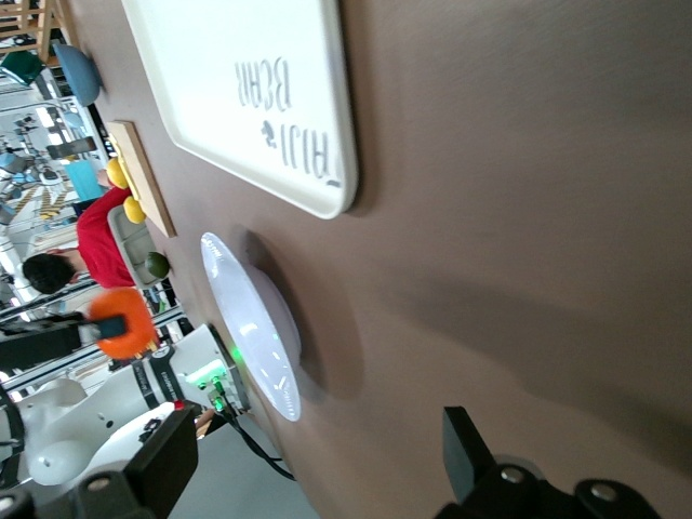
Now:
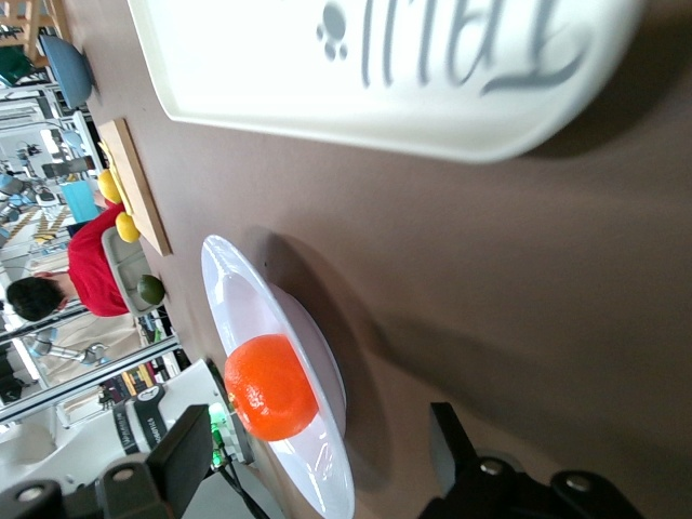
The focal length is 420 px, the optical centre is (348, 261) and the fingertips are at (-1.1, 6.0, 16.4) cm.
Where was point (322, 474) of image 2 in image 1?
[284, 389]
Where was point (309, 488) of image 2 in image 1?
[279, 402]
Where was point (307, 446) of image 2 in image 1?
[274, 372]
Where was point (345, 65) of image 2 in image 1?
[275, 151]
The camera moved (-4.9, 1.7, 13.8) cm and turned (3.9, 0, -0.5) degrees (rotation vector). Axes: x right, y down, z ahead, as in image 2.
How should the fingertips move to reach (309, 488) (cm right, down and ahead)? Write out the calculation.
Match in image 1: (279, 402)
Lens distortion: small
With the camera's turn undone = (279, 402) rotated by (-3.9, 0, 0.5) degrees = (276, 434)
Disparity in y = 434 - 488 = -54 px
Pixels from centre = 434 - 261 = 173 px
Depth = (focal length * move down - pixels from centre * move ahead) / disparity = (420 * 1.7 - 173 * 13.8) / (-54) = (714 - 2387.4) / (-54) = -1673.4 / (-54) = 31.0 cm
Right of the camera ≈ -2.9 cm
Down from the camera ≈ 16.9 cm
Offset = (right, down, depth) - fingertips = (-2.9, 16.9, 31.0) - (-1.1, 6.0, 16.4) = (-1.8, 10.9, 14.6) cm
If I closed now, would that point be between the fingertips? no
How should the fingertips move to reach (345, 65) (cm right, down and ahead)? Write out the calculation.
Match in image 1: (275, 151)
Lens distortion: small
With the camera's turn undone = (275, 151) rotated by (-3.9, 0, 0.5) degrees = (277, 180)
Disparity in y = 180 - 65 = 115 px
Pixels from centre = 180 - 261 = -81 px
Depth = (focal length * move down - pixels from centre * move ahead) / disparity = (420 * 1.7 - (-81) * 13.8) / 115 = (714 - (-1117.8)) / 115 = 1831.8 / 115 = 15.9 cm
Right of the camera = (x - centre x) * depth / focal length = (345 - 348) * 15.9 / 420 = -0.1 cm
Down from the camera = (y - centre y) * depth / focal length = (65 - 261) * 15.9 / 420 = -7.4 cm
Offset = (right, down, depth) - fingertips = (-0.1, -7.4, 15.9) - (-1.1, 6.0, 16.4) = (1.0, -13.4, -0.5) cm
If I closed now, would that point be between the fingertips? no
